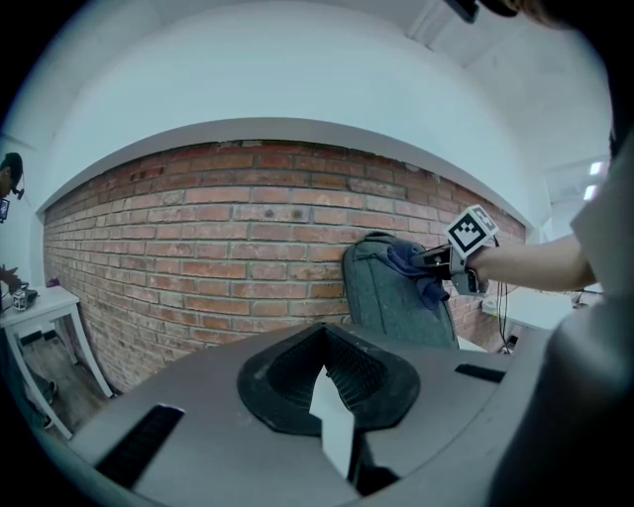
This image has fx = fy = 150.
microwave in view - No.
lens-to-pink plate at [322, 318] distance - Not found.
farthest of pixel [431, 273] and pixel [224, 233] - Pixel [224, 233].
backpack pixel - [391, 302]
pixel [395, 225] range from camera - 493mm.
